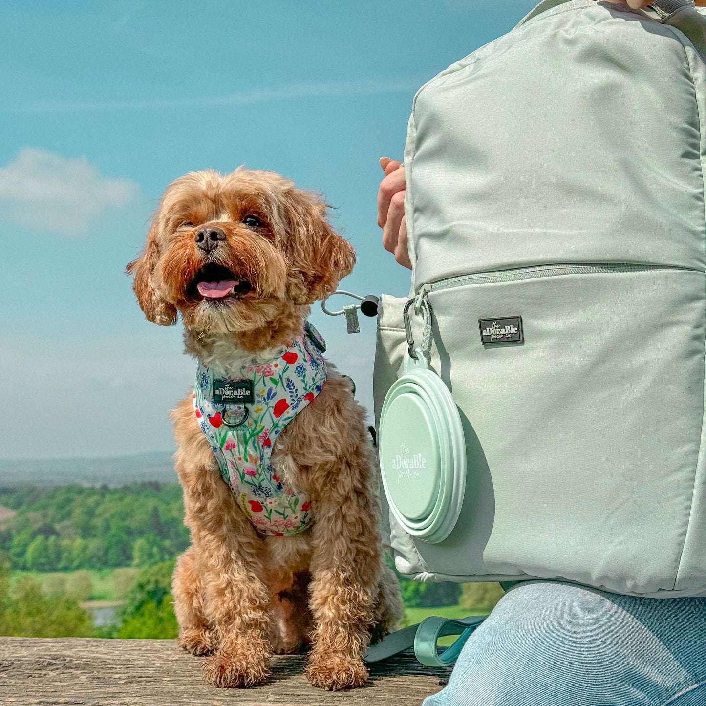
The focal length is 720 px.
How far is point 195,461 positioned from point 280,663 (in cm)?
82

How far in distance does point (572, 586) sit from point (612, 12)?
1173mm

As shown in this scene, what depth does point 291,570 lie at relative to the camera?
8.77 feet

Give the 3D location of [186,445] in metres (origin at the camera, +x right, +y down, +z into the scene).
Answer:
(-0.58, 0.32, 2.52)

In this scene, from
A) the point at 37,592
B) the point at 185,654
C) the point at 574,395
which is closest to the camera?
the point at 574,395

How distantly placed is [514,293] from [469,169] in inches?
12.4

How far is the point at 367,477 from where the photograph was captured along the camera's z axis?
2500 millimetres

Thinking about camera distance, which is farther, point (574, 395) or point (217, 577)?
point (217, 577)

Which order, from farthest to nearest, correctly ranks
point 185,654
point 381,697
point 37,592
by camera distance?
point 37,592
point 185,654
point 381,697

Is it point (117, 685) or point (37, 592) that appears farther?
point (37, 592)

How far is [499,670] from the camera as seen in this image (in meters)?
1.31

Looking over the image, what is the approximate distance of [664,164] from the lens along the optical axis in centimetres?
141

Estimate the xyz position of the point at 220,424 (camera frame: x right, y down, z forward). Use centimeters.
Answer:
(-44, 24, 237)

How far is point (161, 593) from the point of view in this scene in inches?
252

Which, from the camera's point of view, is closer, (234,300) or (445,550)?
(445,550)

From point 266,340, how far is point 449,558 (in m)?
1.11

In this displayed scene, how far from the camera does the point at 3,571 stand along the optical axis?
8789 mm

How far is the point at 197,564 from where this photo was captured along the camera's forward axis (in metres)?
2.68

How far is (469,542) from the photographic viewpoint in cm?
157

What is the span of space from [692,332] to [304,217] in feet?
5.29

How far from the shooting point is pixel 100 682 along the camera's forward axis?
251 cm

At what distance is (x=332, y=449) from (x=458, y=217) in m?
1.03

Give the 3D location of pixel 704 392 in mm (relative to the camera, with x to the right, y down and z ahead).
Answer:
(652, 73, 1343)
